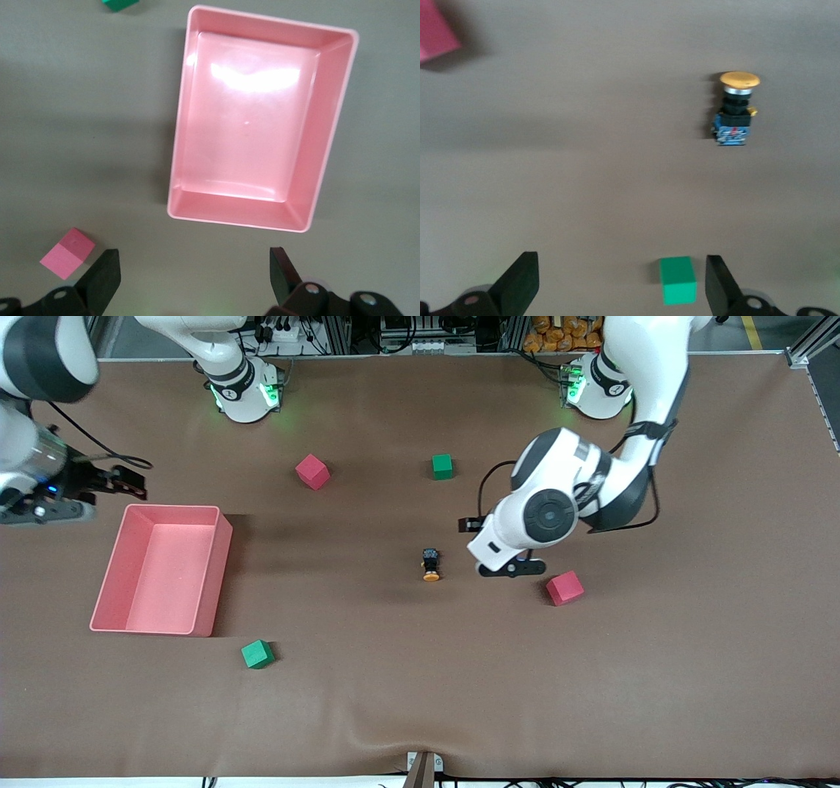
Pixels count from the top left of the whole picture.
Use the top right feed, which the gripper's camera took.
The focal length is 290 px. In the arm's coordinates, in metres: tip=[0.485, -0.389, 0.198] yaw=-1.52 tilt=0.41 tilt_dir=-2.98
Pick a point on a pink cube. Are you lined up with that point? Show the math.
Pink cube: at (424, 26)
Spot straight below the gripper: (622, 133)
Gap right in the picture ≈ -0.165 m
Gap up in the picture ≈ 0.124 m
Picture right, in the arm's axes = (cos(yaw), sin(yaw)) = (cos(-1.52), sin(-1.52)) = (0.051, -0.999)
Picture up, in the arm's axes = (-sin(yaw), cos(yaw)) = (0.999, 0.051)
Move = gap right * picture right + gap up * picture up = -0.165 * (0.051, -0.999) + 0.124 * (0.999, 0.051) = (0.115, 0.171) m
Target = tip + move = (0.485, -0.389) + (0.115, 0.171) = (0.600, -0.218) m
Length of the move = sqrt(0.115^2 + 0.171^2) = 0.206 m
Lined up (within 0.02 m)? 0.206 >= 0.02, so no
